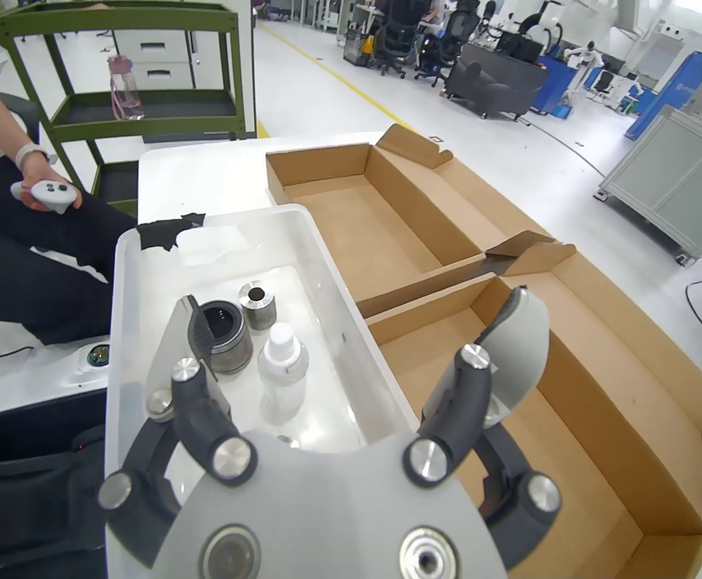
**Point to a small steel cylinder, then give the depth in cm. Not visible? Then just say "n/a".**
(256, 305), 28.1cm

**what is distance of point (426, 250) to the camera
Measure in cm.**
43.4cm.

